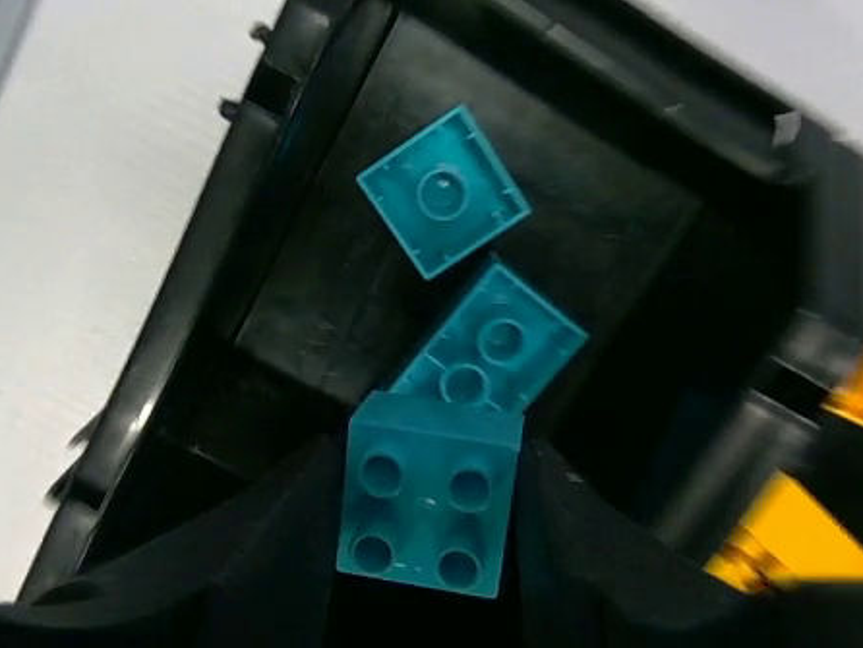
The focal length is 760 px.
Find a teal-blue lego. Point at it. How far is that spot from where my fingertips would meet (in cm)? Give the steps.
Where the fingertips would meet: pixel (424, 454), depth ≈ 14.9 cm
Teal-blue lego: pixel (432, 463), depth ≈ 13.6 cm
Ahead = object depth − fingertip depth = 13.6 − 14.9 = -1.3 cm
Right of the fingertips ≈ 0.2 cm
Down from the fingertips ≈ 0.0 cm
Total distance = √(ahead² + right² + down²) = √((-1.3)² + 0.2² + 0.0²) = 1.3 cm
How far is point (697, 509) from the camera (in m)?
0.154
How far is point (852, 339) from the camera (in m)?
0.143
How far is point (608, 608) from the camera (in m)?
0.067
